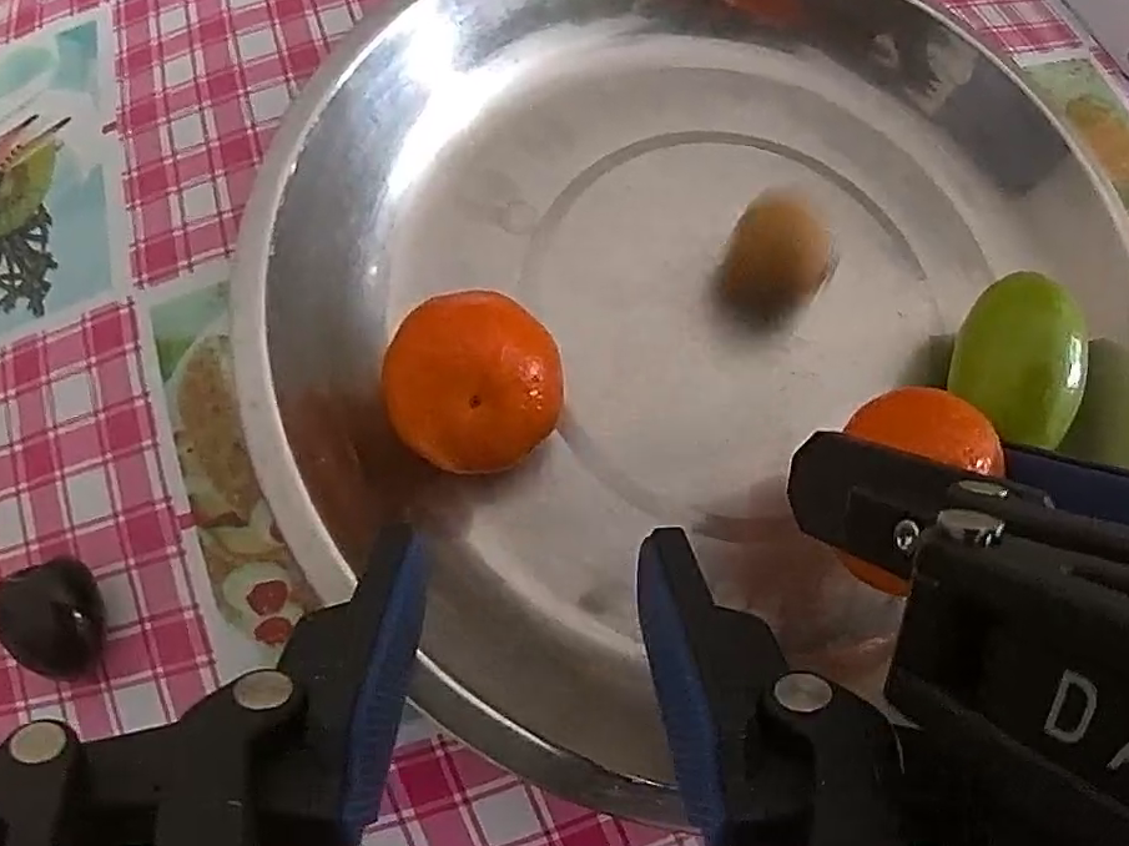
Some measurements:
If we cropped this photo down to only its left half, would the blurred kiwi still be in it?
no

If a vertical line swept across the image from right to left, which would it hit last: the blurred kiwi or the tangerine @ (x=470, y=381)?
the tangerine

